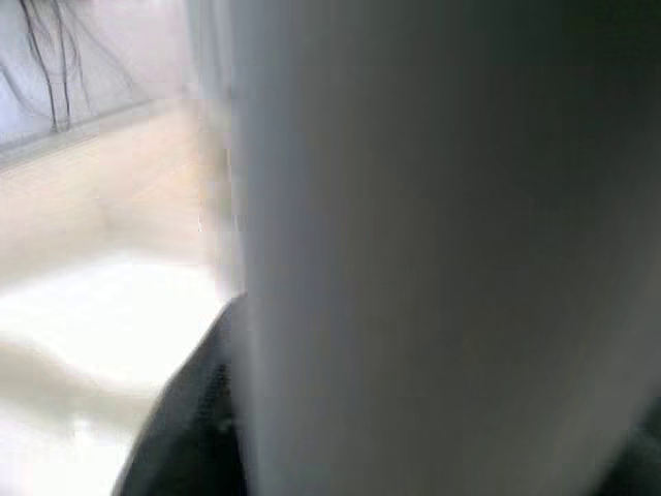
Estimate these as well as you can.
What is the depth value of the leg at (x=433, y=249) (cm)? I'd estimate 4.9 centimeters.
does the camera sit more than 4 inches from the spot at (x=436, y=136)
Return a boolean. False
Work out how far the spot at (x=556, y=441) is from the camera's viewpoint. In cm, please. It's about 6.2 centimeters away.
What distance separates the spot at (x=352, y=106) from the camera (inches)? About 1.8 inches.
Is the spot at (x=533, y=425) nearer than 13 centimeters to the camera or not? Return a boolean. True
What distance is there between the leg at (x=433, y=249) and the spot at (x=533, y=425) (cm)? It's about 3.3 centimeters.
